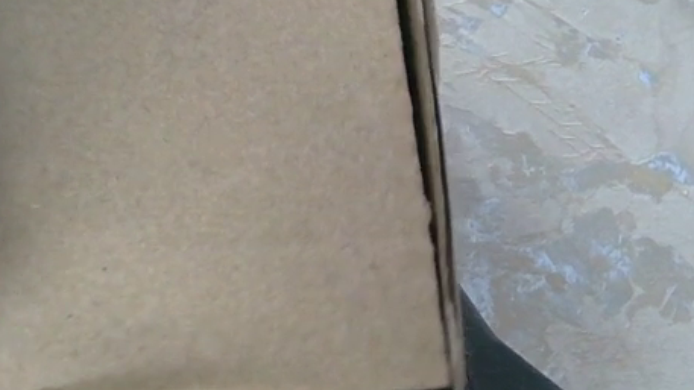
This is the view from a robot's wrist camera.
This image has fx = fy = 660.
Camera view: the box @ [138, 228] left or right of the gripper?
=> left
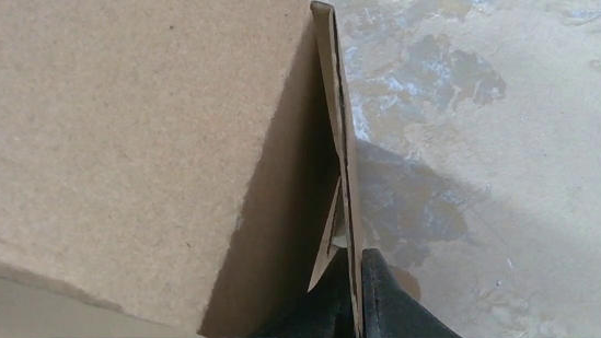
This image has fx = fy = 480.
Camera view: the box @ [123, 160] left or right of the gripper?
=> left
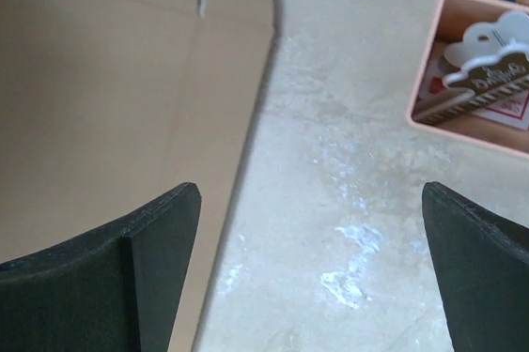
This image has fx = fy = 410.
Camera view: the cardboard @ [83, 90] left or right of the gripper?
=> left
